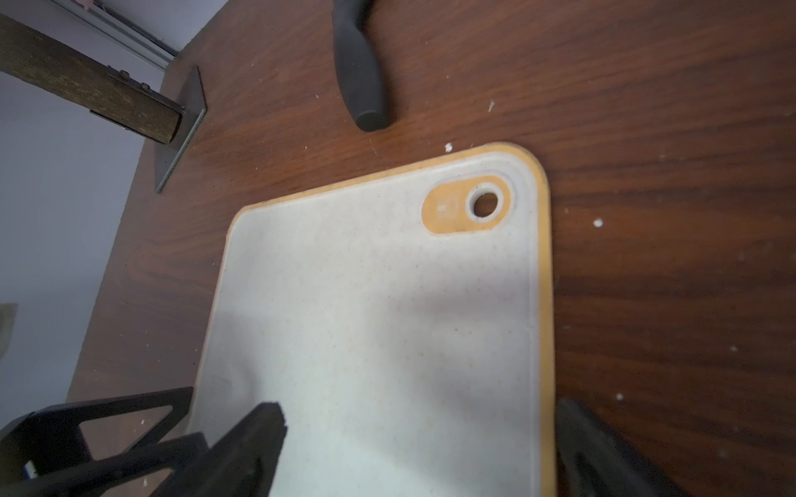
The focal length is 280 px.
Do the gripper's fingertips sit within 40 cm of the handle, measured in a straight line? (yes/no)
Yes

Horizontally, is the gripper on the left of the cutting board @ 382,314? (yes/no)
No

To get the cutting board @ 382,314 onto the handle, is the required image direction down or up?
Up

